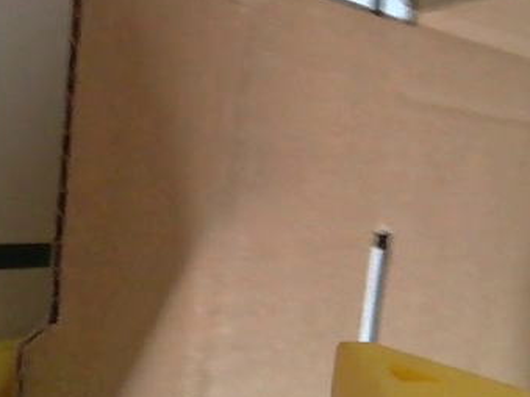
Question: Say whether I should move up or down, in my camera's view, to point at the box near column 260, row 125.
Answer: up

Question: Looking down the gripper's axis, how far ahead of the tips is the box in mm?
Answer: about 45 mm

